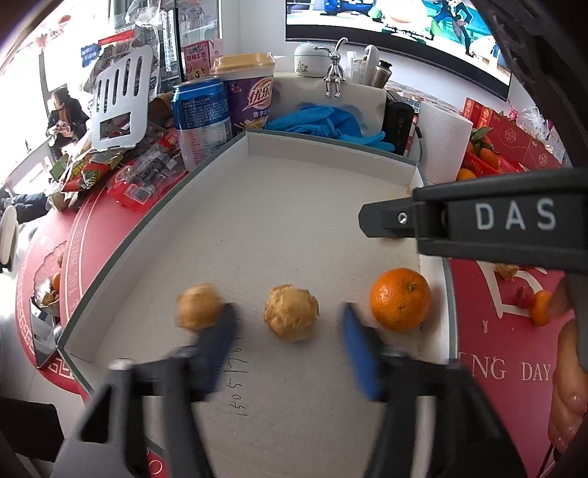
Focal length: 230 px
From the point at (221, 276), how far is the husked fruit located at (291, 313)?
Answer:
63 millimetres.
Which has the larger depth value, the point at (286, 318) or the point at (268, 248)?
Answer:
The point at (268, 248).
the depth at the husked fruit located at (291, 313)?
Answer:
107 millimetres.
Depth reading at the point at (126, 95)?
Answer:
170 millimetres.
